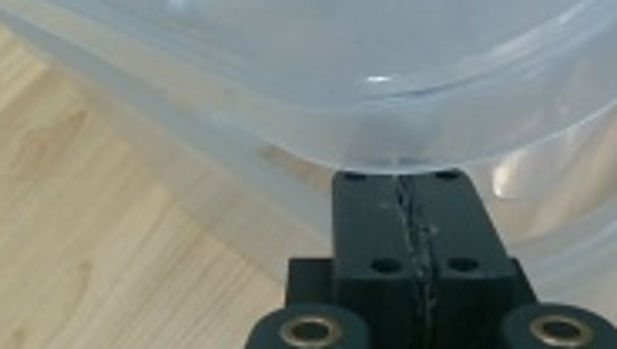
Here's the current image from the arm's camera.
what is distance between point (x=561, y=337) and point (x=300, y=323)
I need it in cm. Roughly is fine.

3

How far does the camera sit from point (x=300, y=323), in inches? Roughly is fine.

3

